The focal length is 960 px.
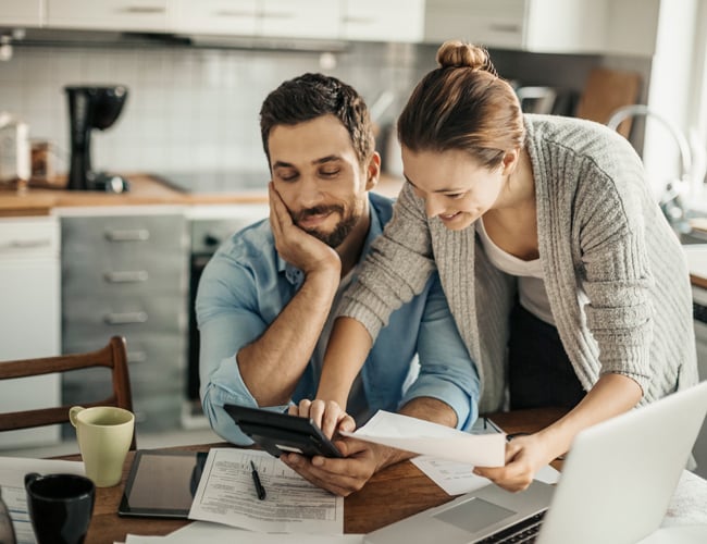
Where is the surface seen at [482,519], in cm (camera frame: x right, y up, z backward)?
(18, -35, -136)

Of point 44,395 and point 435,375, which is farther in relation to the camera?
point 44,395

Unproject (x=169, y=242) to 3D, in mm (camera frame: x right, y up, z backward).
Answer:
(-648, 105, -3365)

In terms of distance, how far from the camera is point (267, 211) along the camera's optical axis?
3490 millimetres

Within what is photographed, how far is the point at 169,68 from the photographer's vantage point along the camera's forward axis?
3854mm

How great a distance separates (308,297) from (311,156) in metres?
0.27

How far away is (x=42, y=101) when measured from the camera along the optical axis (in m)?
3.68

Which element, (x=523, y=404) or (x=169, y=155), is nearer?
(x=523, y=404)

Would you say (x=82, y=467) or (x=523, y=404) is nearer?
(x=82, y=467)

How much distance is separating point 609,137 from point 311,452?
2.54ft

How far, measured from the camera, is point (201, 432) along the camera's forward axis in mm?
3629

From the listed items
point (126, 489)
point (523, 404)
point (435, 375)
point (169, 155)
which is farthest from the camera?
point (169, 155)

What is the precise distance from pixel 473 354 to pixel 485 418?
0.46 feet

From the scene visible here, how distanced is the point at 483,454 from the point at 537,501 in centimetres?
30

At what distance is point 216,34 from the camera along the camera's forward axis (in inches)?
139

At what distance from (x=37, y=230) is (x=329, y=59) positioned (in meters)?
1.53

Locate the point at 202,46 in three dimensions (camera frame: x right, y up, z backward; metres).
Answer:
(-0.58, 0.87, -3.67)

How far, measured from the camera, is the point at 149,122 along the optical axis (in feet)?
12.7

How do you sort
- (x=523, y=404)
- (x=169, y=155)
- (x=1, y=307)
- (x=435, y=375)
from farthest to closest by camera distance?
1. (x=169, y=155)
2. (x=1, y=307)
3. (x=523, y=404)
4. (x=435, y=375)

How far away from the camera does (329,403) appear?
151cm

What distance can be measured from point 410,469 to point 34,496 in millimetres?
629

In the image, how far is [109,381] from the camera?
11.3 feet

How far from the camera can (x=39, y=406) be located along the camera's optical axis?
3.36 metres
